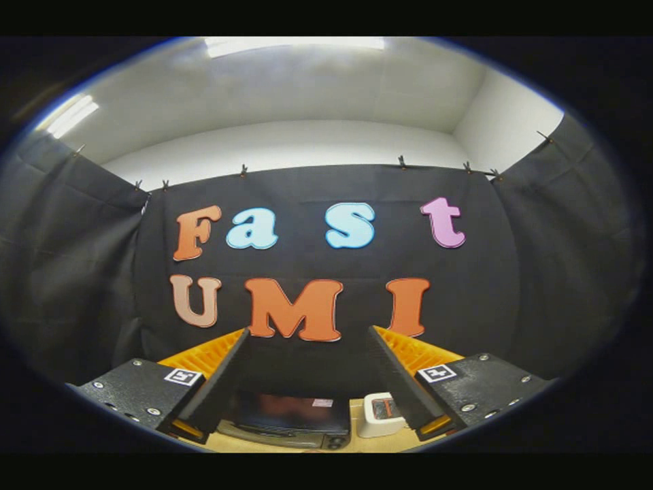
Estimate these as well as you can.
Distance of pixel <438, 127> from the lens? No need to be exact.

196 cm

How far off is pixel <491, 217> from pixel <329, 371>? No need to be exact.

115 cm

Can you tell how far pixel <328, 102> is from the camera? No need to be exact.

177 cm

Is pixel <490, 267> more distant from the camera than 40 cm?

Yes

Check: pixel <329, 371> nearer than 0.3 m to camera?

No

